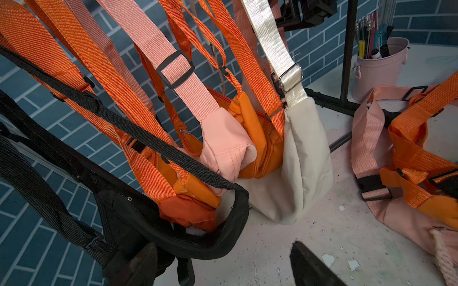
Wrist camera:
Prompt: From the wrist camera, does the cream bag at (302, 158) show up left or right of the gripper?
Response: right

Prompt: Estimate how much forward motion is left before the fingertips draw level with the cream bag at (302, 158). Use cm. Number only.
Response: 15.7

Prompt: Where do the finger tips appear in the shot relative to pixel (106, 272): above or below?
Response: above

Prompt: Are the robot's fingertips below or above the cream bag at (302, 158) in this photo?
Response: below

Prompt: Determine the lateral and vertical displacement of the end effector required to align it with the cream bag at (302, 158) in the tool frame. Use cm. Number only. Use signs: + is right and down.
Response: 12.3, 3.3

